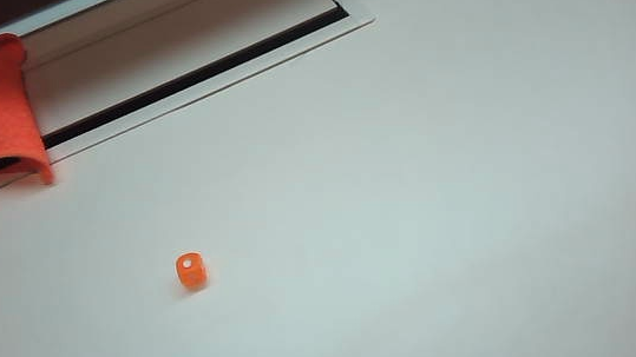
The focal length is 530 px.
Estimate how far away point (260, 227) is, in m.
0.272
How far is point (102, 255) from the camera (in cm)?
28.1
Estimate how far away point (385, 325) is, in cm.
23.0
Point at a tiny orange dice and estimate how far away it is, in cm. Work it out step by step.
Pixel: (191, 271)
Edges: (185, 253), (197, 289)
Apparent size = √((197 - 185)² + (289 - 253)²) = 38 px
True size ≈ 1.9 cm
Depth = focal length × true size / apparent size = 530 × 1.9 / 38 = 26.5 cm
